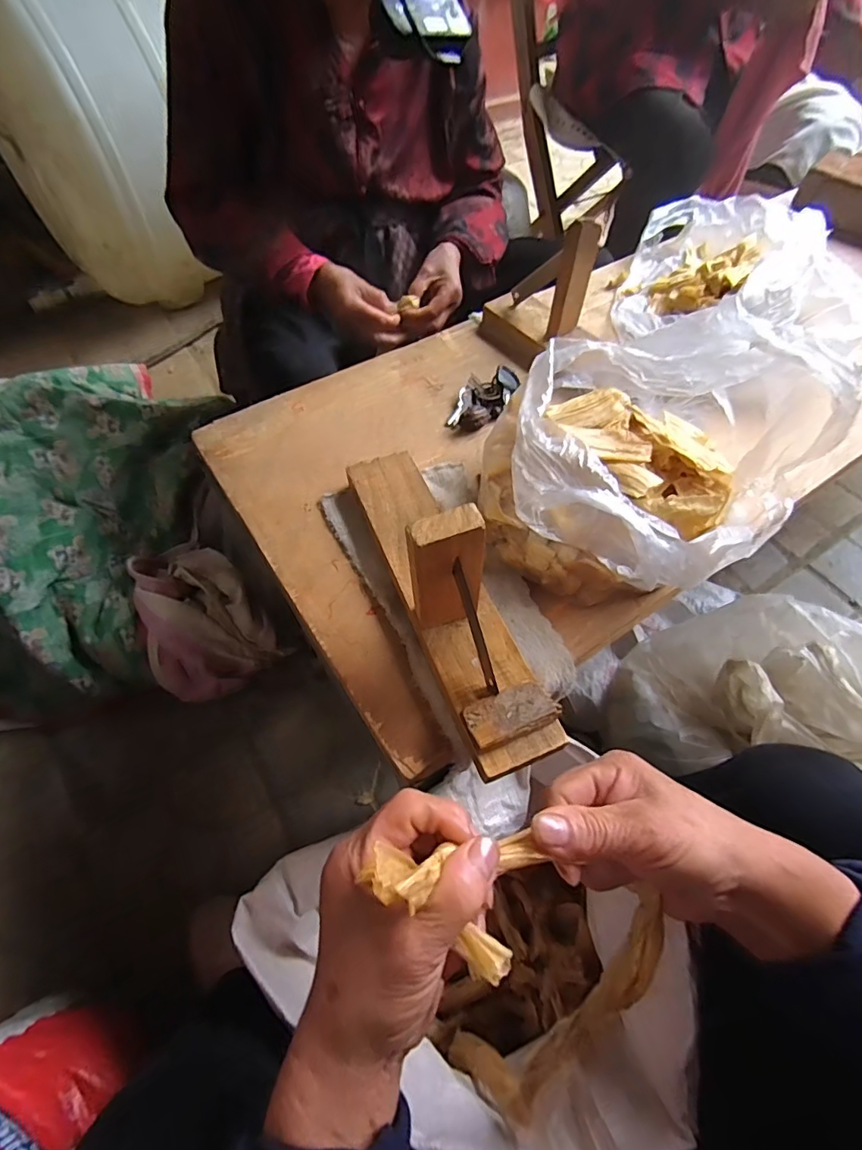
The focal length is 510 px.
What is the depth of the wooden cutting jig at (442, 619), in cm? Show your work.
Edges: (393, 454), (531, 763)
True size ≈ 22.7 cm
Size in the image = √((531 - 393)² + (763 - 454)²) = 338 px
Distance from the camera = focal length × true size / size in the image = 510 × 22.7 / 338 = 34.3 cm
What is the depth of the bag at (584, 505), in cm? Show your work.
Edges: (537, 358), (752, 552)
True size ≈ 21.8 cm
Size in the image = √((752 - 537)² + (552 - 358)²) = 290 px
Distance from the camera = focal length × true size / size in the image = 510 × 21.8 / 290 = 38.3 cm
